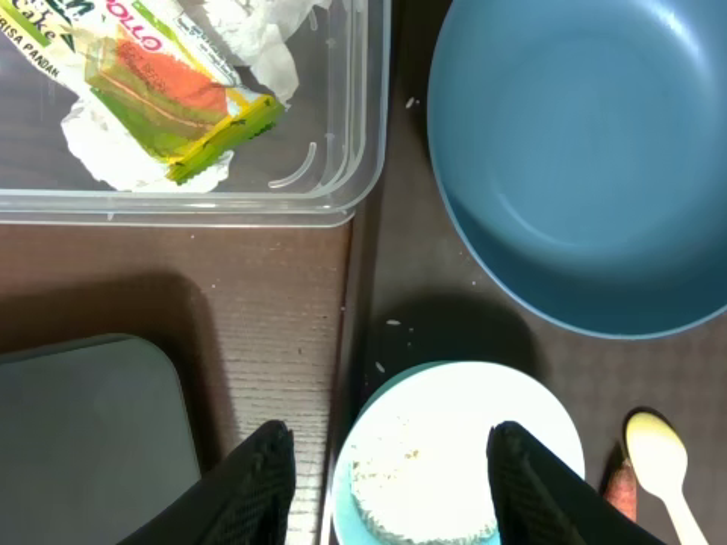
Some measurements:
Question: distance from camera to point (532, 126)?
Answer: 25.8 cm

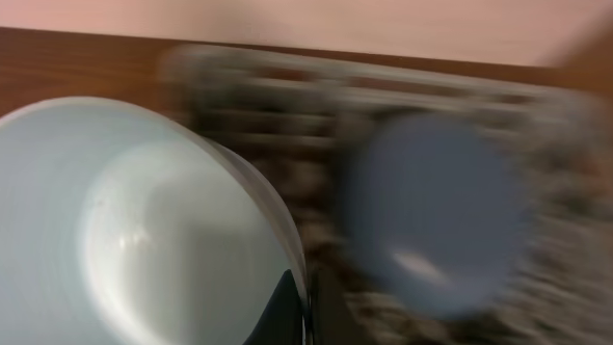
Question: distance from camera to point (586, 261)?
Answer: 41.0 cm

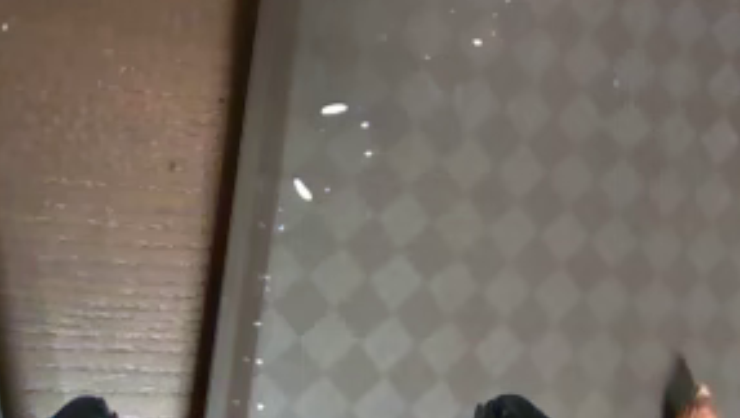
Question: distance from camera to point (602, 328)?
Answer: 26.8 cm

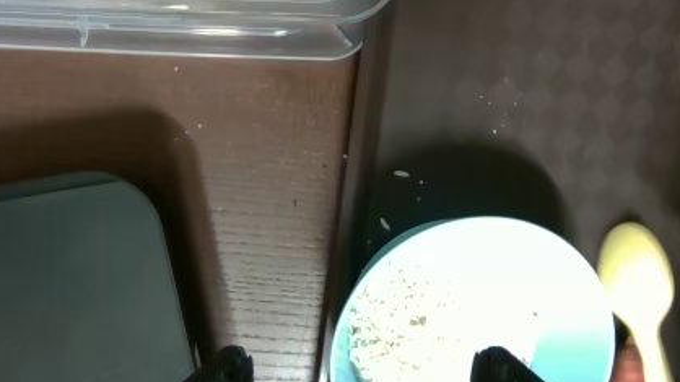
Question: distance from camera to point (251, 137)?
Answer: 23.8 cm

